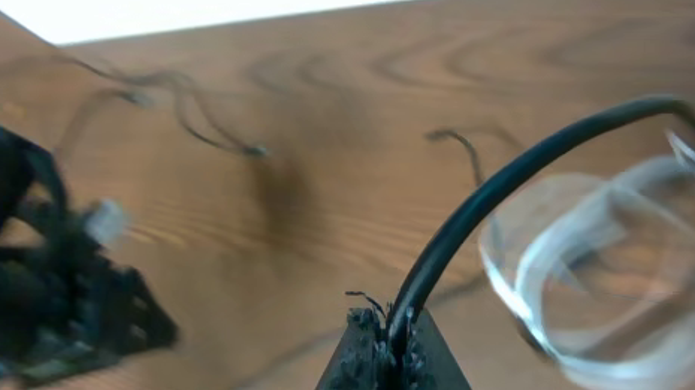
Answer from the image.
Operator: For the point at <262, 180> and the point at <638, 329>, which is farther from the camera? Use a full sentence.
Robot: Between the point at <262, 180> and the point at <638, 329>, the more distant from the lens is the point at <262, 180>.
Operator: Relative to the camera, is the point at <316, 269> nearer than the point at <601, 209>? Answer yes or no.
Robot: No
Operator: Distance of the point at <655, 265> from the lens? Use a full sentence.
Robot: From the viewpoint of this photo, the point at <655, 265> is 15.2 inches away.
